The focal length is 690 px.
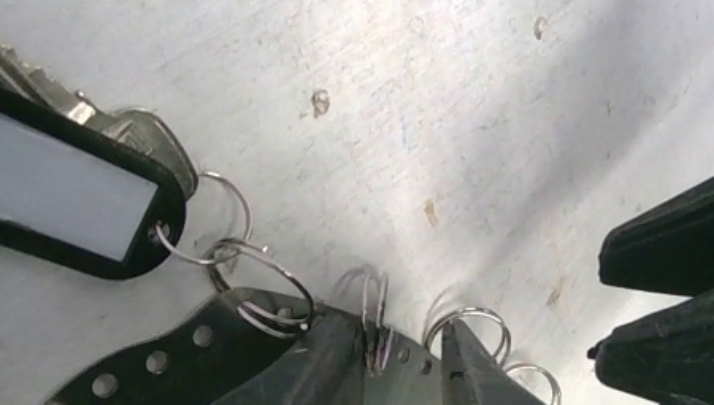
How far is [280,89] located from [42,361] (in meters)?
0.07

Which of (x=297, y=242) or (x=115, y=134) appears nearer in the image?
(x=115, y=134)

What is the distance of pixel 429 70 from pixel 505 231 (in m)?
0.05

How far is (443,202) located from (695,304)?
0.07 m

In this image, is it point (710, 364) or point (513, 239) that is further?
point (513, 239)

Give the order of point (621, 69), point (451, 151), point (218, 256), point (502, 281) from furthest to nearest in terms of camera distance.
1. point (621, 69)
2. point (502, 281)
3. point (451, 151)
4. point (218, 256)

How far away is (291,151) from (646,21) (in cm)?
14.7

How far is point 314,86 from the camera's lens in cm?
14.4

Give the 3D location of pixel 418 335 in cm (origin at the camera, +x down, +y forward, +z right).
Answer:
(3.4, 17.3, 1.6)

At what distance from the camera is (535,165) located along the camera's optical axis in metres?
0.20

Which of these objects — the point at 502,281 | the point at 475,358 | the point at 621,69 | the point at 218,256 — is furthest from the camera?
the point at 621,69

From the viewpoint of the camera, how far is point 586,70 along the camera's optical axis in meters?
0.21

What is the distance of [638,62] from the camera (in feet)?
0.74

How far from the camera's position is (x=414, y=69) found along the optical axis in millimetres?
162

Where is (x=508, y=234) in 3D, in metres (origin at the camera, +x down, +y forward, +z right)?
(0.009, 0.192, 0.043)

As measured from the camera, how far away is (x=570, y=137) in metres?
0.21

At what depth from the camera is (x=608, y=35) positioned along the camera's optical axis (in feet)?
0.70

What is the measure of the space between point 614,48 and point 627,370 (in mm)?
120

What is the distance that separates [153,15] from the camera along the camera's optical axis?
12.1 cm

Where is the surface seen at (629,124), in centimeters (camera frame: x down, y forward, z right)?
(-2.6, 22.8, 9.3)

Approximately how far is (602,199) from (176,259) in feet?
0.49

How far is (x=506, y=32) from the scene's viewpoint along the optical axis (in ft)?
0.59

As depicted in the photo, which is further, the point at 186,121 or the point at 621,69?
the point at 621,69
